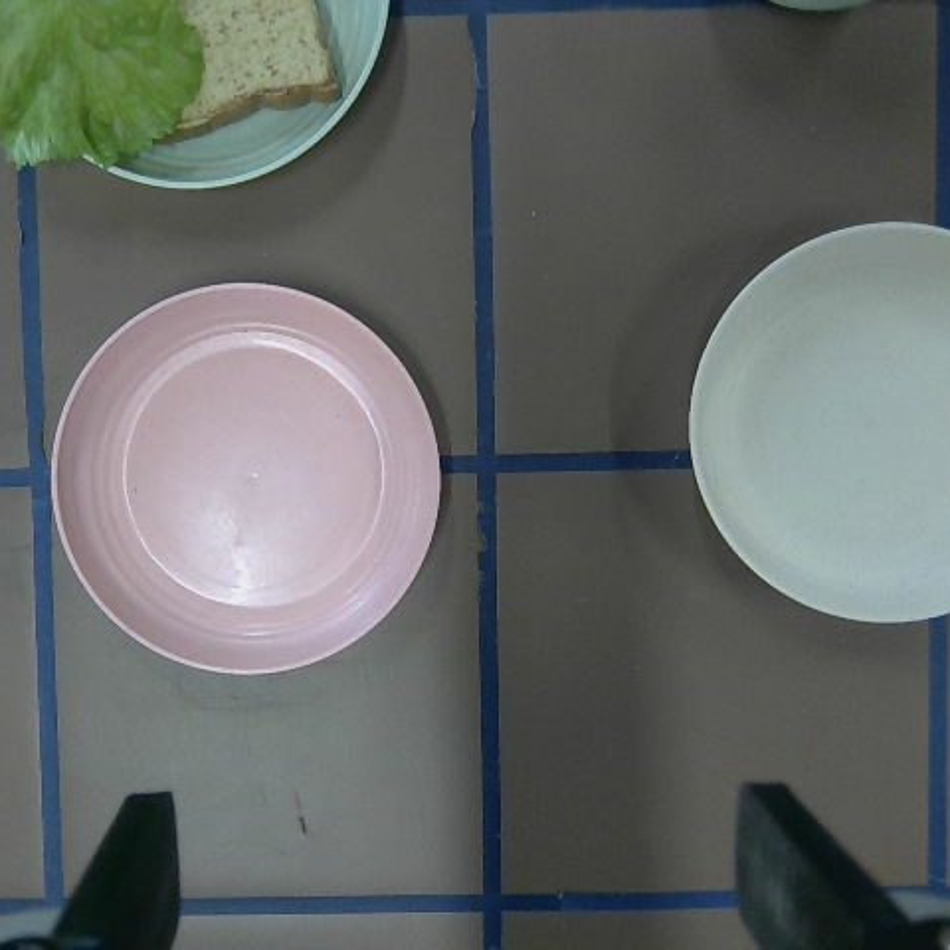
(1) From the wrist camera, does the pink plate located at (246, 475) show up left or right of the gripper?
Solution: Left.
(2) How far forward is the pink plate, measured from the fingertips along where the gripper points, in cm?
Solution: 34.1 cm.
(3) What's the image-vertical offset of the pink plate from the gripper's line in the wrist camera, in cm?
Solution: 2.1 cm up.
